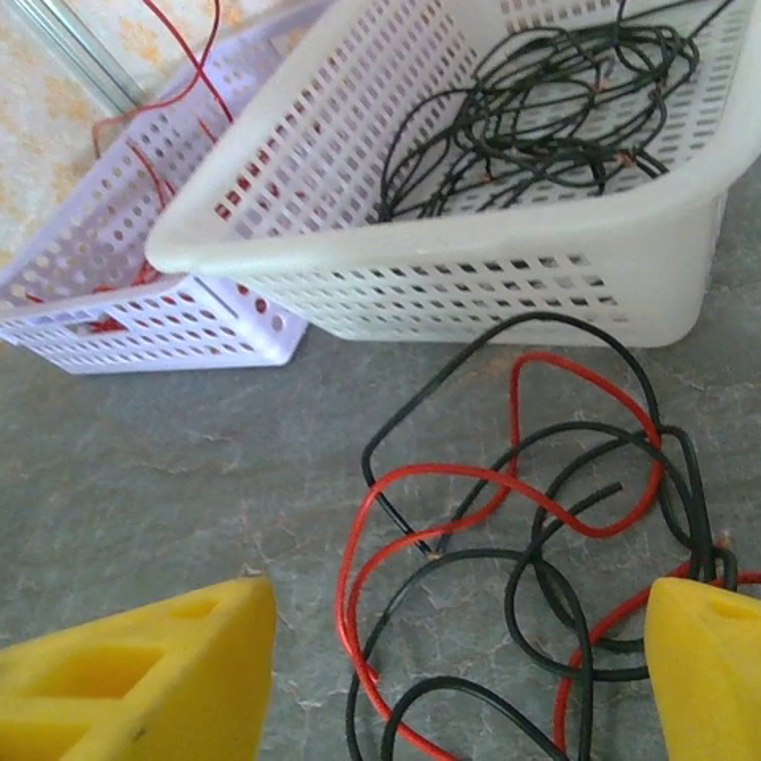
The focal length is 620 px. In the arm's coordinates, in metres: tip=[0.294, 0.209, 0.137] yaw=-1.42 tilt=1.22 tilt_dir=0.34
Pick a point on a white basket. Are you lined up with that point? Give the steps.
White basket: pixel (422, 238)
Going straight down, the gripper lands at: (652, 752)
Gap right in the picture ≈ -0.019 m
Gap up in the picture ≈ 0.117 m
Picture right, in the arm's axes = (cos(yaw), sin(yaw)) = (cos(-1.42), sin(-1.42)) = (0.150, -0.989)
Picture up, in the arm's axes = (-sin(yaw), cos(yaw)) = (0.989, 0.150)
Move = gap right * picture right + gap up * picture up = -0.019 * (0.150, -0.989) + 0.117 * (0.989, 0.150) = (0.113, 0.036) m
Goal = tip + move = (0.294, 0.209) + (0.113, 0.036) = (0.407, 0.245) m
Length of the move = sqrt(0.113^2 + 0.036^2) = 0.119 m
Lined up (within 0.02 m)? 0.119 >= 0.02, so no
